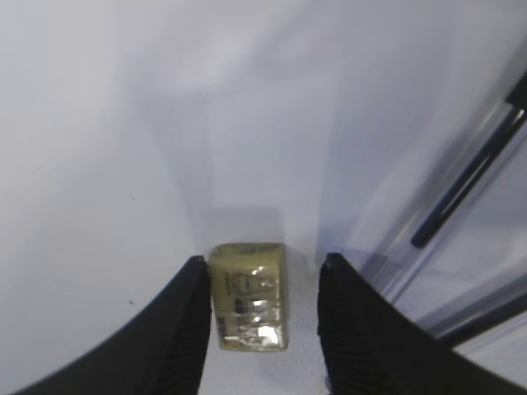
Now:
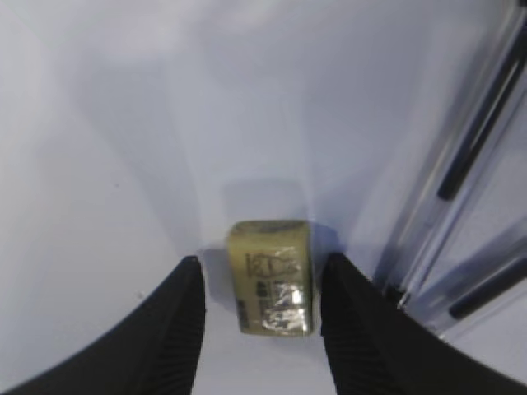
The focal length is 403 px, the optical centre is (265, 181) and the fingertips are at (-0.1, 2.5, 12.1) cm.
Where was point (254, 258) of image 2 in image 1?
[232, 277]
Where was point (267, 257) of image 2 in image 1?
[245, 276]
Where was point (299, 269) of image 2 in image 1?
[274, 287]
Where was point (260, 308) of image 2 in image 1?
[238, 324]
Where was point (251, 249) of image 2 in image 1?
[230, 269]
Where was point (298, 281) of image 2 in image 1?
[273, 299]
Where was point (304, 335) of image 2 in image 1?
[279, 351]
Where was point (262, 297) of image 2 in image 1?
[239, 314]
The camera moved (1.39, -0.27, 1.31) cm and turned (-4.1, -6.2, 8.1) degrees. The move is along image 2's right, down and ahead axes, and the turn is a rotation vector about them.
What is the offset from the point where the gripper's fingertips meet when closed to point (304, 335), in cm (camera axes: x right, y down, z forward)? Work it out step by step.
Match in image 1: (279, 351)
Lens distortion: small
With the camera's turn undone = (279, 351) rotated by (4.1, 6.2, -8.1) degrees = (343, 313)
Disparity in x = 343 − 304 = 39 px
Pixels from centre = 343 − 265 = 78 px
Depth = (focal length × move right − pixels from centre × move ahead) / disparity = (403 × 1.39 − 78 × 1.31) / 39 = (560.17 − 102.18) / 39 = 457.99 / 39 = 11.7 cm
Right of the camera = (x − centre x) × depth / focal length = (304 − 265) × 11.7 / 403 = 1.1 cm
Down from the camera = (y − centre y) × depth / focal length = (335 − 181) × 11.7 / 403 = 4.5 cm
From the fingertips = (right, down, depth) − fingertips = (1.1, 4.5, 11.7) − (-0.1, 2.5, 12.1) = (1.2, 2.0, -0.4) cm
Between the fingers? maybe
